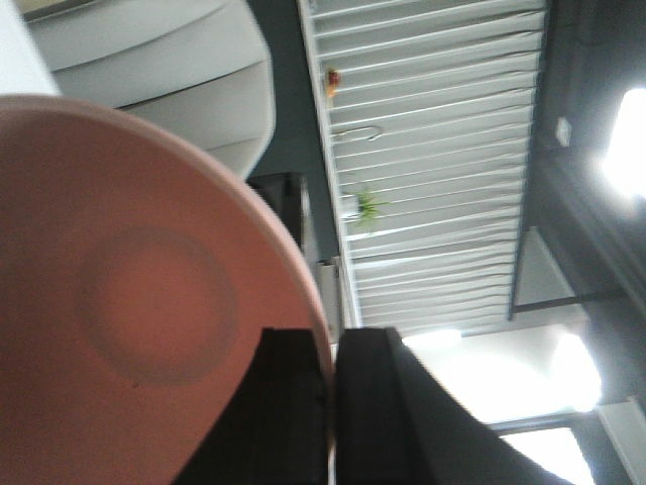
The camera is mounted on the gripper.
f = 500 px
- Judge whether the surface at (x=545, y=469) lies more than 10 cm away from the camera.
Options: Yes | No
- No
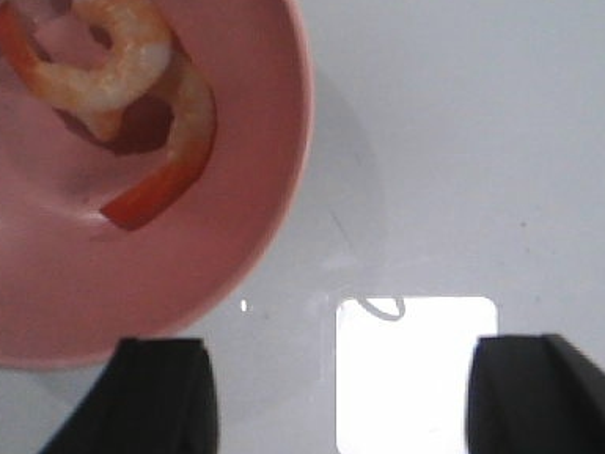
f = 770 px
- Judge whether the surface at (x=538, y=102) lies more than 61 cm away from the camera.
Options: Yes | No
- No
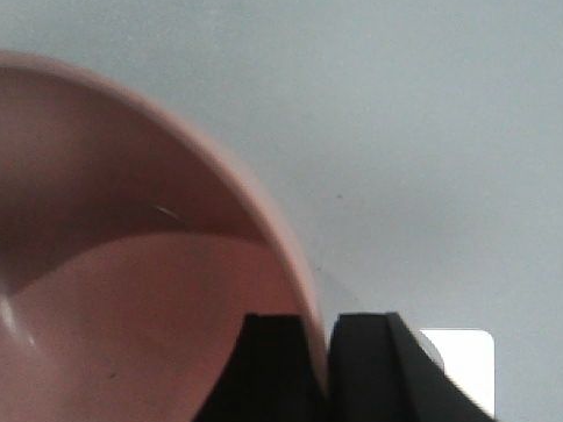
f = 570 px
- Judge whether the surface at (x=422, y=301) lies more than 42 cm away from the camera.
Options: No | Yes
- No
